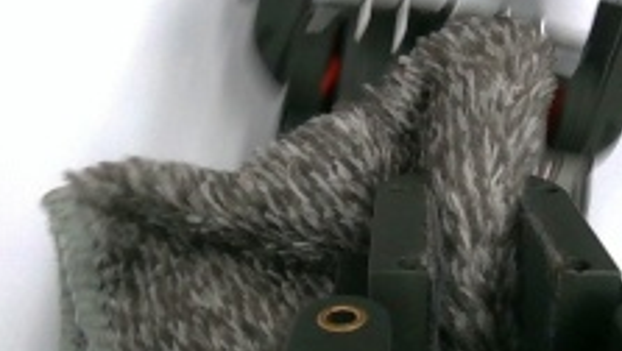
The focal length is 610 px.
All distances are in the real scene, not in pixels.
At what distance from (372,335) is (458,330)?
0.069 ft

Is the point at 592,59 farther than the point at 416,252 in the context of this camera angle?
Yes

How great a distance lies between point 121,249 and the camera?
0.103 metres

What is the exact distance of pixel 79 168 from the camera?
160 millimetres

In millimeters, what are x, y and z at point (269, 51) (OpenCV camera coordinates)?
(-9, -27, 136)

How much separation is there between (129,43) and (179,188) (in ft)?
0.298

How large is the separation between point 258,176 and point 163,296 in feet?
0.086

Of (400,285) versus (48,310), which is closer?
(400,285)

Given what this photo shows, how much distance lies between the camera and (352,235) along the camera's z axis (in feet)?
0.297

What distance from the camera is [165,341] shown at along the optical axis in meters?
0.100

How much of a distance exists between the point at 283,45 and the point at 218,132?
38mm

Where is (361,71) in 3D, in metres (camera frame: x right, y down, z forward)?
(0.011, -0.023, 0.133)

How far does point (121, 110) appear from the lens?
16.6cm

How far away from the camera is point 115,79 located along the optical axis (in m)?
0.169

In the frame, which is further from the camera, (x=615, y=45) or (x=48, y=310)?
(x=48, y=310)

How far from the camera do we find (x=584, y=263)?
6.6cm

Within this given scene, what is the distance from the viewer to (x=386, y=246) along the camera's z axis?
72 mm

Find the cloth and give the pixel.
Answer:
(199,252)
